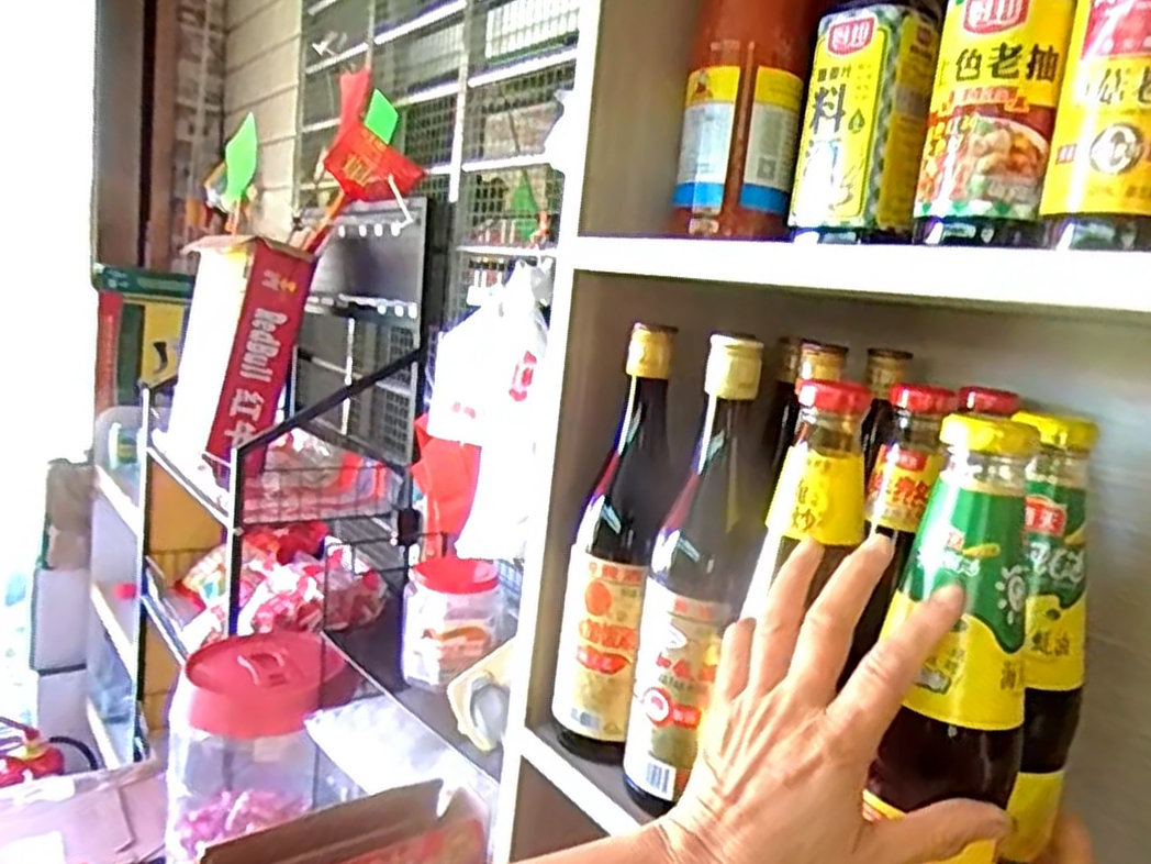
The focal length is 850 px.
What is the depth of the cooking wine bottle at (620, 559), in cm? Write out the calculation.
Edges: (654, 324), (580, 736)
True span ≈ 26.7 cm
Span in pixels = √((654 - 580)² + (736 - 324)²) = 419 px
Depth = focal length × true span / span in pixels = 850 × 26.7 / 419 = 54.2 cm
